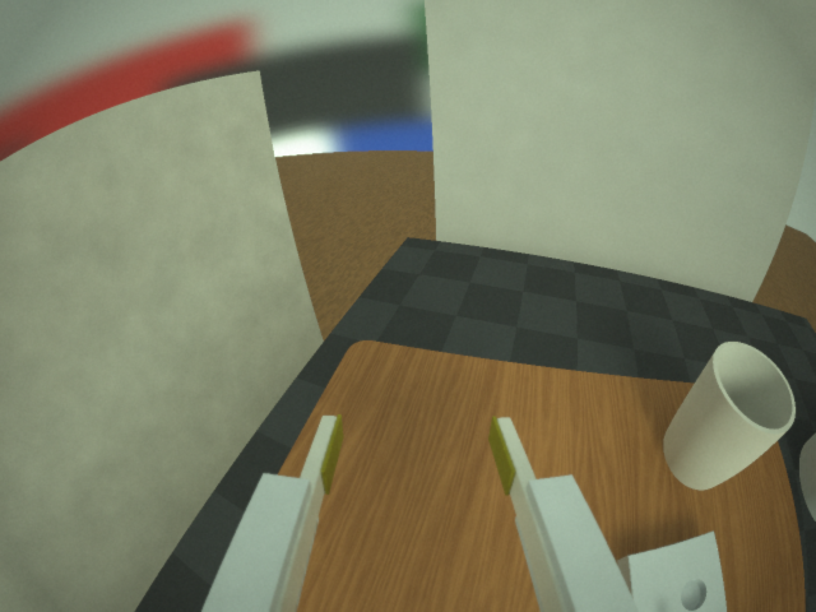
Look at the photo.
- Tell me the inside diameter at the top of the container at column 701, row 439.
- Roughly 6.7 centimetres.
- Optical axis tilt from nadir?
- Roughly 52 degrees.
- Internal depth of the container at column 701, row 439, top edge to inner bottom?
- Roughly 7.5 centimetres.
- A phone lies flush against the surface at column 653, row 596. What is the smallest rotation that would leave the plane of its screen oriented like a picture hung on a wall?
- Roughly 90 degrees.
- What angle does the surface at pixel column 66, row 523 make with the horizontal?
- Roughly 90 degrees.
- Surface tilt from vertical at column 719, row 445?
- Roughly 2 degrees.
